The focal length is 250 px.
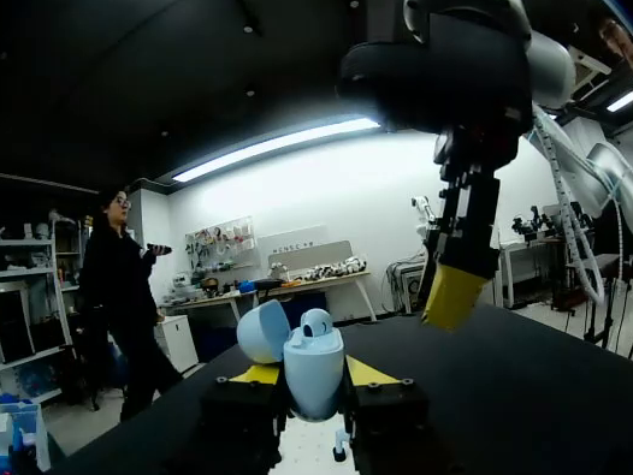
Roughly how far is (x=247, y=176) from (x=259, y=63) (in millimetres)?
1619

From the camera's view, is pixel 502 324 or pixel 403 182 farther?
pixel 403 182

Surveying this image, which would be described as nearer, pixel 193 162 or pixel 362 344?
pixel 362 344

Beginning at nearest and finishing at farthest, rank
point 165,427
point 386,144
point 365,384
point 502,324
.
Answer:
point 365,384, point 165,427, point 502,324, point 386,144

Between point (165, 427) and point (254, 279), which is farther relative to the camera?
point (254, 279)

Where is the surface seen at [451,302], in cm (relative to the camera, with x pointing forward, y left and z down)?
(11.3, -6.9, 3.2)

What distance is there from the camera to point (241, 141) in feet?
10.08

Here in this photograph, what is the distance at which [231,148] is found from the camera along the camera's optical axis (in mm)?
3010

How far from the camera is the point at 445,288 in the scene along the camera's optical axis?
113mm

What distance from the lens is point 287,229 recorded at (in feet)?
10.74

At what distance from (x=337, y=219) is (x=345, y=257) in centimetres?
49.4

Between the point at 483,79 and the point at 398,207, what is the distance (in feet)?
10.22

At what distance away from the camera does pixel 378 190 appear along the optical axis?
122.80 inches

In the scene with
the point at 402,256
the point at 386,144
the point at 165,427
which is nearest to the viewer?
the point at 165,427

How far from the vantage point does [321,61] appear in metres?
2.63

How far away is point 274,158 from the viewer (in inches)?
135.72

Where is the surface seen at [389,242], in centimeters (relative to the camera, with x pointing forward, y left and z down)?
(299.5, -88.0, 4.9)

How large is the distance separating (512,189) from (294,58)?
128.67 inches

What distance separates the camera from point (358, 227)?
310.2cm

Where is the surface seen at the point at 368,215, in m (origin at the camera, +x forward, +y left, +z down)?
(3.097, -0.645, -0.273)

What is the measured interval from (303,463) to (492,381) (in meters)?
0.24

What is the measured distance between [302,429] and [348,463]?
0.253 ft

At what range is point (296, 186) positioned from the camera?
3.33m
